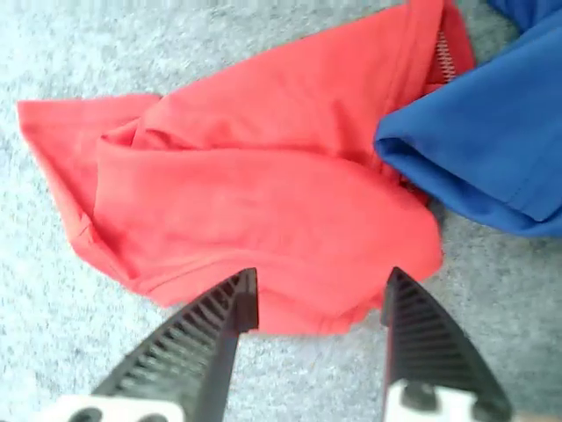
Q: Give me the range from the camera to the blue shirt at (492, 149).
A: roughly 187 mm
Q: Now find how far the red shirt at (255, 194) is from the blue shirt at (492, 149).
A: roughly 121 mm
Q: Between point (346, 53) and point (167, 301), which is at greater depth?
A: point (167, 301)
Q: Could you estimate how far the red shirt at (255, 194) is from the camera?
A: roughly 225 mm
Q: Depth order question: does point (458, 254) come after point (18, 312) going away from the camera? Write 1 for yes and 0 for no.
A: 0
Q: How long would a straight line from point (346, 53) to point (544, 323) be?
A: roughly 193 mm
